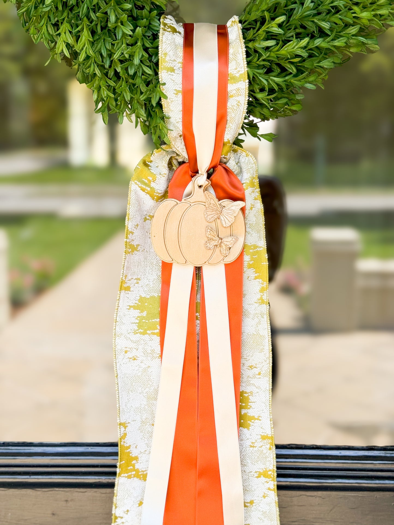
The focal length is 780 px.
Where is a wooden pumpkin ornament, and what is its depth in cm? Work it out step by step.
Pixel: (198, 228)
Edge pixels: (150, 231), (244, 225)
Size in the image = √((244 − 150)² + (231 − 225)²) = 94 px
True size ≈ 10.7 cm
Depth = focal length × true size / size in the image = 780 × 10.7 / 94 = 88.8 cm
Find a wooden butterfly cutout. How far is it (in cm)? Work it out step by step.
Pixel: (220, 210)
Edge pixels: (205, 206), (236, 214)
Size in the image = √((236 − 205)² + (214 − 206)²) = 32 px
True size ≈ 3.6 cm
Depth = focal length × true size / size in the image = 780 × 3.6 / 32 = 87.8 cm
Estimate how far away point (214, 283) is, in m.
0.911
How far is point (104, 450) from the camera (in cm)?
109.0
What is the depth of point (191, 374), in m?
0.932
